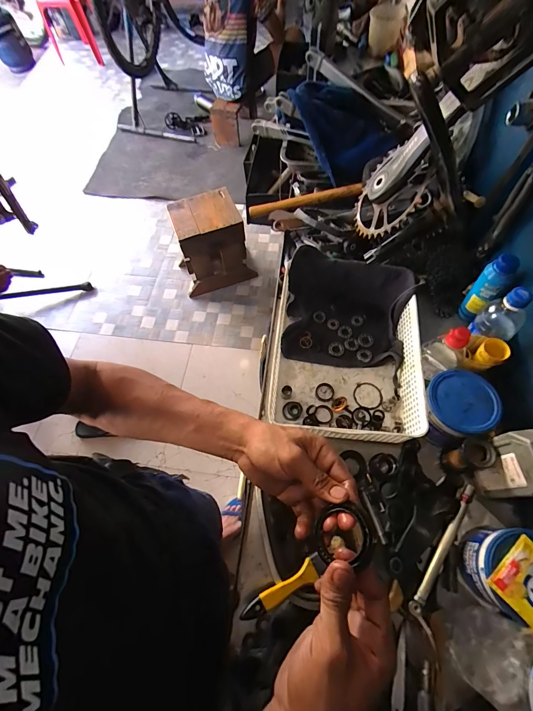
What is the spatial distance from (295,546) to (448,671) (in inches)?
9.60

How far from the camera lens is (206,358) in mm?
1579

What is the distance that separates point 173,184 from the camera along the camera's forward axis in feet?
6.82

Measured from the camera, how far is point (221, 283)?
172.6 centimetres

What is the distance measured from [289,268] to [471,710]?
2.246 ft

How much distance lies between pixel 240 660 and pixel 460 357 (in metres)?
0.53

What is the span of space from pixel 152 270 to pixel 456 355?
1717 millimetres

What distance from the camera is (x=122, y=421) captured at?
40.0 centimetres

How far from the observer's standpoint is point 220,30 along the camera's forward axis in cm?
176.7

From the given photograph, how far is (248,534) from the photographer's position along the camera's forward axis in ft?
1.66

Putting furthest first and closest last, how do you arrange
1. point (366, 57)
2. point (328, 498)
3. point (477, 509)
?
point (366, 57) → point (477, 509) → point (328, 498)

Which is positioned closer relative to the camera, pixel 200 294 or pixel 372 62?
pixel 372 62

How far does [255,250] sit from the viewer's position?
1.89 metres

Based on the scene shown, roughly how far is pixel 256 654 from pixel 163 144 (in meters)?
2.79

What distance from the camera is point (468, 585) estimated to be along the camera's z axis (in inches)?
18.25

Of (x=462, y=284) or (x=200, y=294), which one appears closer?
(x=462, y=284)

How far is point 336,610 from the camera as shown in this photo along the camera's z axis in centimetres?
25.8

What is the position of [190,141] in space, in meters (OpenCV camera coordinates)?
(-0.547, -1.537, 2.320)

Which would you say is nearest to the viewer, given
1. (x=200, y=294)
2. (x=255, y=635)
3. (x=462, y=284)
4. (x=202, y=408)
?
(x=202, y=408)

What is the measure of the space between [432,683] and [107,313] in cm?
180.4

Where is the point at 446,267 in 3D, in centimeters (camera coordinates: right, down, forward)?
(37.0, -18.1, 66.6)

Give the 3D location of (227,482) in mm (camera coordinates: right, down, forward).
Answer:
(-159, 521, 1328)

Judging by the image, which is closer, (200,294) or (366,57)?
(366,57)
